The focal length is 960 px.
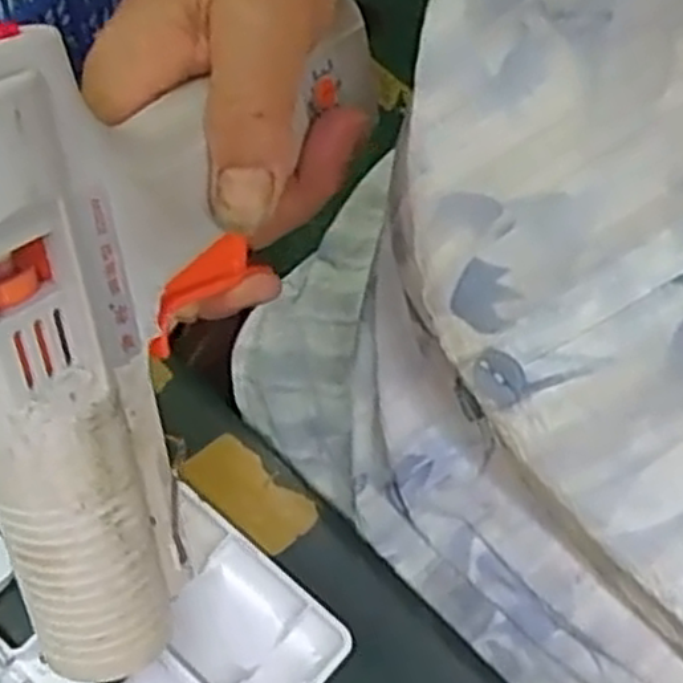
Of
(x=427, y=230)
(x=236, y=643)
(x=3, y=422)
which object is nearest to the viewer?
(x=3, y=422)

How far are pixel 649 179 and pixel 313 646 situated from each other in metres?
0.173

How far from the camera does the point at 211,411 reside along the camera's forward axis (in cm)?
33.4

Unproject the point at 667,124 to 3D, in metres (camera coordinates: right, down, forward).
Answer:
(0.066, -0.044, 0.210)

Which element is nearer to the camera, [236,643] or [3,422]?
[3,422]

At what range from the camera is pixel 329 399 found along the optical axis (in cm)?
40.4

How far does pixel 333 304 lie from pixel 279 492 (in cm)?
11.3

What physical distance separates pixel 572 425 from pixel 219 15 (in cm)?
13.5

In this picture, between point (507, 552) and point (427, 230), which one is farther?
point (507, 552)

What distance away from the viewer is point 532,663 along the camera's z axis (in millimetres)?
338

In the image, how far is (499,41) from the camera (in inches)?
8.80

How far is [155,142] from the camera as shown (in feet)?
0.791

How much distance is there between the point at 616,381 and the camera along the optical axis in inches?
8.68

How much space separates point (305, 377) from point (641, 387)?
0.210 metres

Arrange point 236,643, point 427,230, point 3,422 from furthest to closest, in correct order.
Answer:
point 236,643
point 427,230
point 3,422

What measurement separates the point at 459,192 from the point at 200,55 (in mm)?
79

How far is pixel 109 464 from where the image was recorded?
0.236 m

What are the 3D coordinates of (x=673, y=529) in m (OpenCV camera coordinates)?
(0.075, 0.043, 0.227)

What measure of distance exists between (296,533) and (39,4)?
0.838 meters

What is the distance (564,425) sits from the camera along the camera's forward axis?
228 millimetres

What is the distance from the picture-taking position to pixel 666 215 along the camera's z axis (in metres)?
0.214

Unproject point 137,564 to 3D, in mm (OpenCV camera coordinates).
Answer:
(-55, 60, 250)
